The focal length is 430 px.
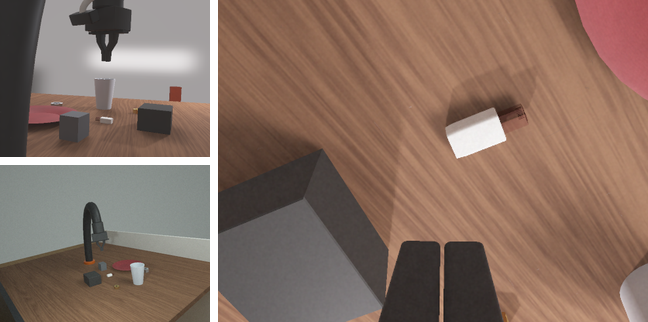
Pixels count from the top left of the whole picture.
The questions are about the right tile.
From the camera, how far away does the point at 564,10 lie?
0.228m

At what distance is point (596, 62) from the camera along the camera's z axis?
0.243 m

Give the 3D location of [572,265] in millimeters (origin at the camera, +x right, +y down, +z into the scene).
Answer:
(104, 78, 318)

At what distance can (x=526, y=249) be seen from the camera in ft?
1.013

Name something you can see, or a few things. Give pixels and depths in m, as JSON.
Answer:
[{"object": "plug", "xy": [484, 129], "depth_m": 0.246}, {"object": "box", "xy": [293, 250], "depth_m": 0.231}]

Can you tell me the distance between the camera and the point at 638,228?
11.98 inches

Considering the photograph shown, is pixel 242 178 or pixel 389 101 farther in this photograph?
pixel 242 178

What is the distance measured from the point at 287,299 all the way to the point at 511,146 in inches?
6.31

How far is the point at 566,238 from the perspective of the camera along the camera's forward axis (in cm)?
30.5

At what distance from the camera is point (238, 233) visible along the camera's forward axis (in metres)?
0.224

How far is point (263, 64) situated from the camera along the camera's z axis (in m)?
0.236

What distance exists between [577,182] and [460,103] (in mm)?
98

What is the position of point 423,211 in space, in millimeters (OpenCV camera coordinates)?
(-7, 34, 288)

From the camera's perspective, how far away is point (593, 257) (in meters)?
0.316

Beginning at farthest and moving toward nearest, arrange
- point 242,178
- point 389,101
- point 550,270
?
point 550,270 → point 242,178 → point 389,101

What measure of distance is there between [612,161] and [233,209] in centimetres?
22.9

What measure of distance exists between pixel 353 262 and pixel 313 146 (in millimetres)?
74
